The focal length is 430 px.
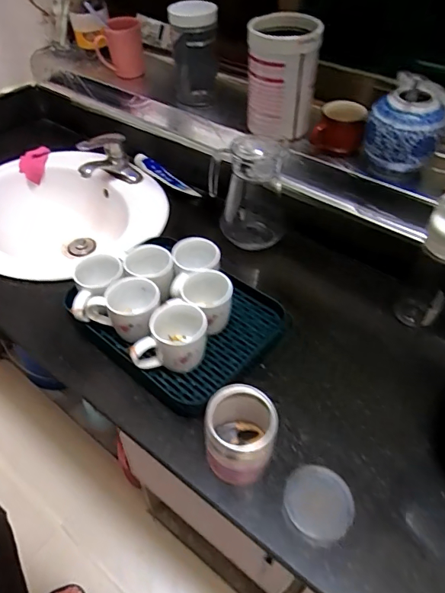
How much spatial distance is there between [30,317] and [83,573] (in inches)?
28.20

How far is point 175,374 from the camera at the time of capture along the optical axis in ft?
2.11

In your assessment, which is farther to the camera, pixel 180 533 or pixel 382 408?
pixel 180 533

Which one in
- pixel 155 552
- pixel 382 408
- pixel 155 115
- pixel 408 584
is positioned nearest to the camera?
pixel 408 584

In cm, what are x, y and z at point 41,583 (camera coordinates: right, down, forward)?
(-42.9, 68.1, 101.2)

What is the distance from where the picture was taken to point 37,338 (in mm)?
708

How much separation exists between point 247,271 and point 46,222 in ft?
1.70

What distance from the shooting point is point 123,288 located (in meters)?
0.68

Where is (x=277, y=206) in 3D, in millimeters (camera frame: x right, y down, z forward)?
(115, -186, 885)

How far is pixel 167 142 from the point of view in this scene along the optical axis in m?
0.98

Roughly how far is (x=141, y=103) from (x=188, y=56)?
158mm

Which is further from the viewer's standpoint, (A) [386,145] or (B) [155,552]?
(B) [155,552]

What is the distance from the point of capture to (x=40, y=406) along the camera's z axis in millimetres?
1372

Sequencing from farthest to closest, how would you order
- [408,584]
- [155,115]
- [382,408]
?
[155,115] → [382,408] → [408,584]

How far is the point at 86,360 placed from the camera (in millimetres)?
680

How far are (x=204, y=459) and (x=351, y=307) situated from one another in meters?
0.43

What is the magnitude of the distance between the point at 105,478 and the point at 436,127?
1.16m

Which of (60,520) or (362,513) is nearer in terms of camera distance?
(362,513)

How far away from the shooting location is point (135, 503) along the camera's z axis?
1.18 meters

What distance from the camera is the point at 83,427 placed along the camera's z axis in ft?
4.36

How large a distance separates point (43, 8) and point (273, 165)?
78.8 centimetres

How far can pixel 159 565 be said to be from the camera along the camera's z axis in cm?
108.6

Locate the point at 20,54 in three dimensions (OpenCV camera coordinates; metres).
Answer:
(-0.528, -0.631, 1.113)
